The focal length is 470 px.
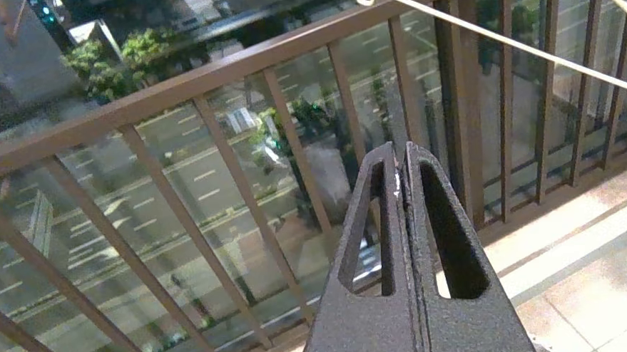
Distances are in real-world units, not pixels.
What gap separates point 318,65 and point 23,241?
593 millimetres

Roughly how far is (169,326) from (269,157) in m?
0.472

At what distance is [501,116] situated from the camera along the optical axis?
1.087 m

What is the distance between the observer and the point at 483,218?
49.93 inches

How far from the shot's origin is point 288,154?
94.7 cm

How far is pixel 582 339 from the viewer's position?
4.214 ft

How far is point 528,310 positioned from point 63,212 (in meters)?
1.255

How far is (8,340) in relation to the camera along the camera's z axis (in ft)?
3.101

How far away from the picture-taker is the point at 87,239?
0.888 m

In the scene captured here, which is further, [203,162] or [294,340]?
[294,340]

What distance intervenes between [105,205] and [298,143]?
0.366 meters

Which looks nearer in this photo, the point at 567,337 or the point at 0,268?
the point at 0,268

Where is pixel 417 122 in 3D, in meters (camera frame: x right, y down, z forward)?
(0.231, -0.120, 1.016)

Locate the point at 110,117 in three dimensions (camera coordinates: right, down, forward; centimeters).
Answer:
(-31.9, -9.2, 77.0)

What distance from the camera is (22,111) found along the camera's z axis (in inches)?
29.53

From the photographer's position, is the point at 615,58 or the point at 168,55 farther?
the point at 615,58

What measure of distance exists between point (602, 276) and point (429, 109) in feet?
2.909

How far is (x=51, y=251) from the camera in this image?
87.3 cm

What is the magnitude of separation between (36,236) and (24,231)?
22 millimetres

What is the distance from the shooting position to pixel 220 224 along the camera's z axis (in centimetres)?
97.9

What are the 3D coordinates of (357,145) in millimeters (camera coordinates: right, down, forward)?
(95, -65, 990)
